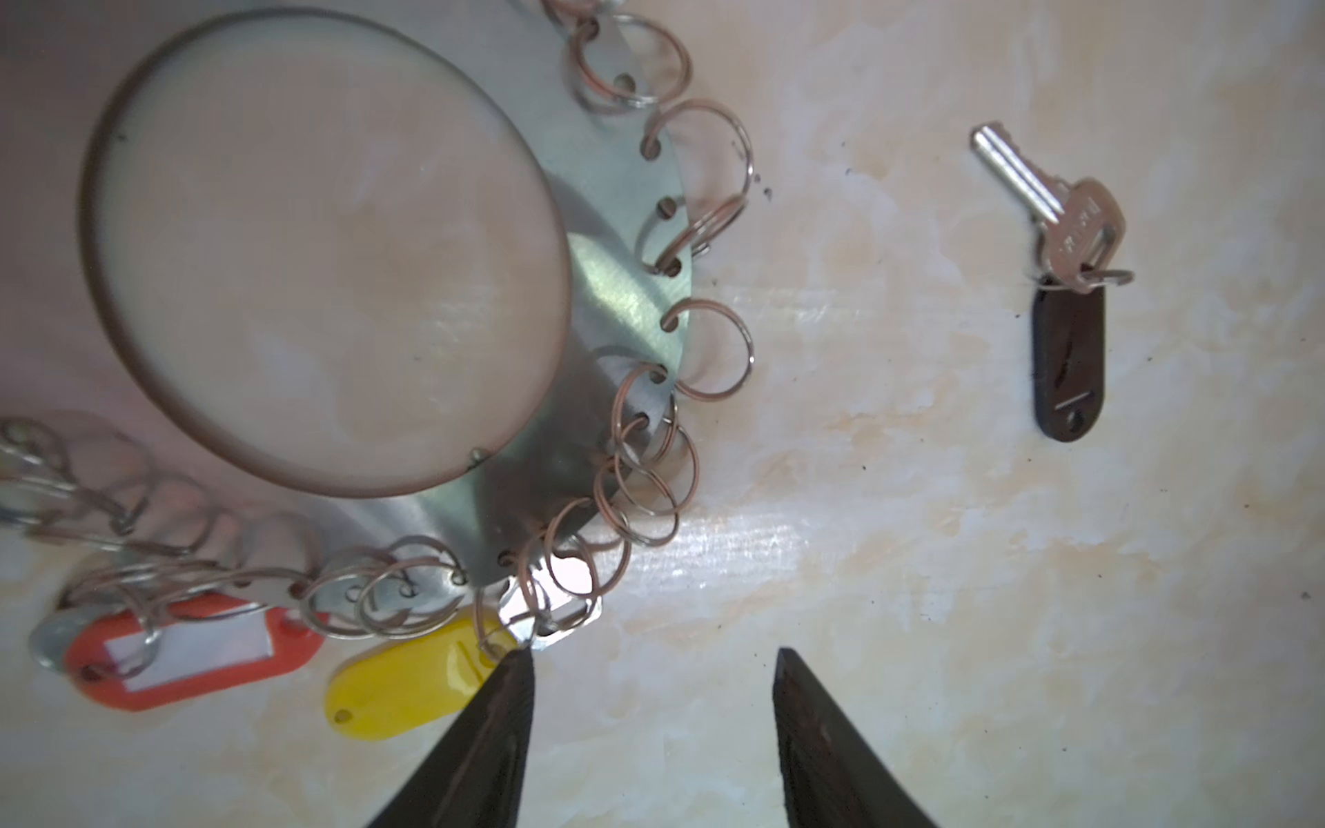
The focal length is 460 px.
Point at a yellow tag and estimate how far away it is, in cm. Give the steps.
Pixel: (411, 682)
Edge pixels: (326, 718), (482, 654)
Size in the image = √((482 − 326)² + (718 − 654)²) = 169 px
Actual size ≈ 4.1 cm
Distance = focal length × actual size / size in the image = 460 × 4.1 / 169 = 11.2 cm
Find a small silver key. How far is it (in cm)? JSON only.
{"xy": [1078, 214], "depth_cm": 12.2}
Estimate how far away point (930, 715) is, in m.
0.162
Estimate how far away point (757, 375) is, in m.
0.118
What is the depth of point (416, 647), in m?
0.118
